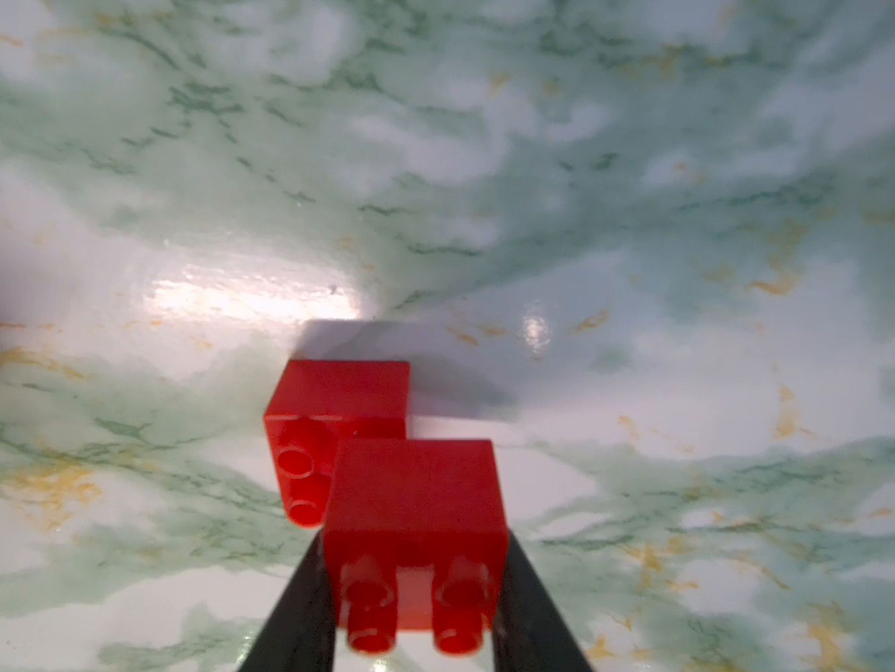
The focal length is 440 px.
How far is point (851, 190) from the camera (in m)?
0.086
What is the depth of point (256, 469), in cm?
12.9
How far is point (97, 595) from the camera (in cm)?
16.3
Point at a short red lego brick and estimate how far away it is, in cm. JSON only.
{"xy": [417, 520], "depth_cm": 7.3}
